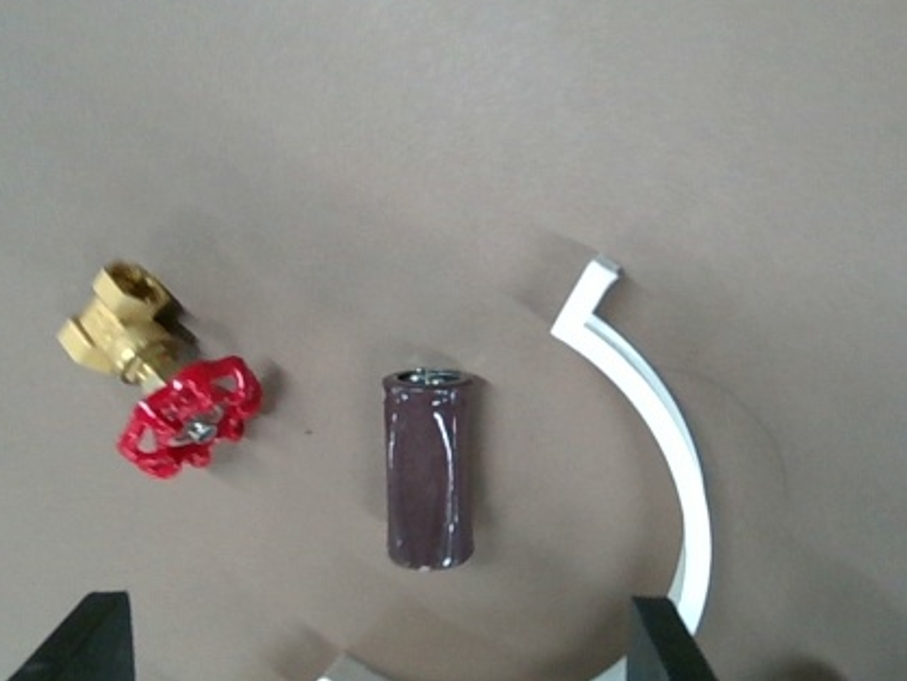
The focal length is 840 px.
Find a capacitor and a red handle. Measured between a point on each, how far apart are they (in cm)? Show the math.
Capacitor: at (430, 469), depth ~ 27.4 cm
Red handle: at (194, 417), depth ~ 27.9 cm
Offset in the image plane ~ 8.0 cm
Depth offset = 27.9 - 27.4 = 0.5 cm
Distance = sqrt(offset in the image plane**2 + depth offset**2) = sqrt(8.0**2 + 0.5**2) = 8.0 cm
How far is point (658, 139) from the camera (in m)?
0.263
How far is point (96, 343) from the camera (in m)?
0.298
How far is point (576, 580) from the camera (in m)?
0.289
